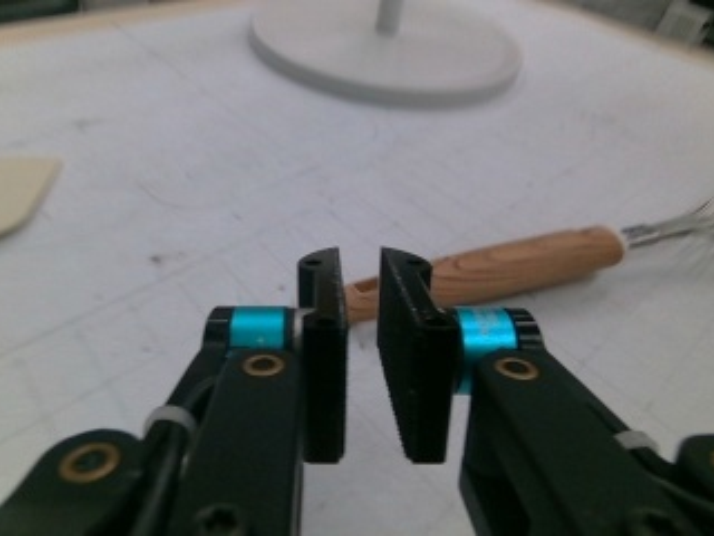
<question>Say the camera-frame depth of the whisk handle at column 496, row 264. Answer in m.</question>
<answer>0.189 m</answer>
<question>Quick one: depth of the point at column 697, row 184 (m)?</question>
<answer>0.293 m</answer>
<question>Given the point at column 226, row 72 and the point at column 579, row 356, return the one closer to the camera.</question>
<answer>the point at column 579, row 356</answer>
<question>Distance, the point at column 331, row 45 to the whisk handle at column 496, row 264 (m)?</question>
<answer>0.226 m</answer>
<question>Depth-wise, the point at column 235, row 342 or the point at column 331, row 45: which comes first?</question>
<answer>the point at column 235, row 342</answer>
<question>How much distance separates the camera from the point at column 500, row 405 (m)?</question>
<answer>0.066 m</answer>
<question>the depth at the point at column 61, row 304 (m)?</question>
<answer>0.166 m</answer>
